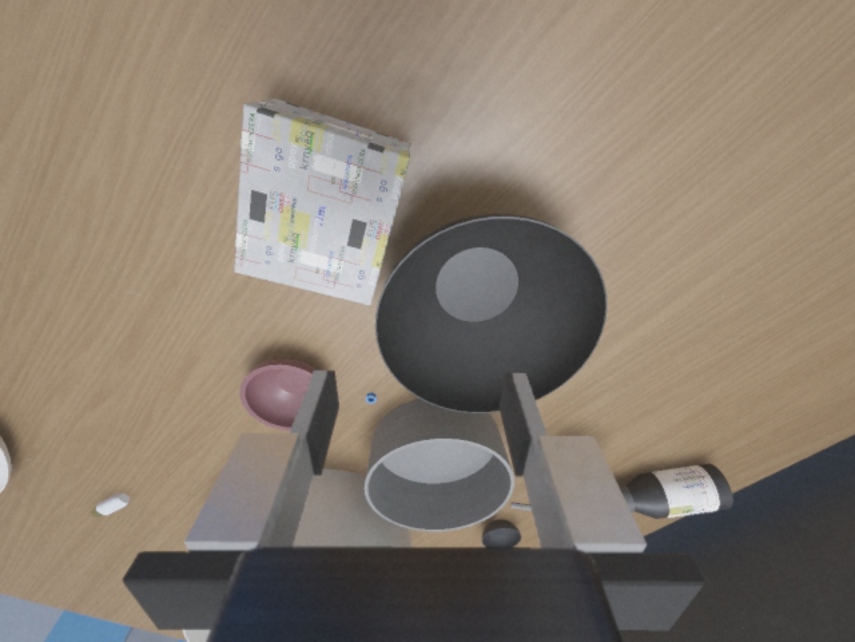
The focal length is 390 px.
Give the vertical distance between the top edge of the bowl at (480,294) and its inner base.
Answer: 66 millimetres
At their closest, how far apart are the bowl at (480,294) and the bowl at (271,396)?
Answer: 87 millimetres
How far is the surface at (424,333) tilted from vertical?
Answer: 43 deg
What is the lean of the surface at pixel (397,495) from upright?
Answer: 4 deg
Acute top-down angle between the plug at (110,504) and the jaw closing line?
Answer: 32 deg
